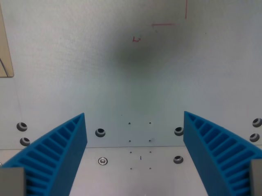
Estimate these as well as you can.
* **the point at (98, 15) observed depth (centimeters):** 36.0
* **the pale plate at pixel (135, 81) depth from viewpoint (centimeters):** 39.9
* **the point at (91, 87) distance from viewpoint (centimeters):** 40.2
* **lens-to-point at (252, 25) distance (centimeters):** 37.0
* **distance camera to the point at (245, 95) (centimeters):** 41.3
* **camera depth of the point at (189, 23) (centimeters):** 36.6
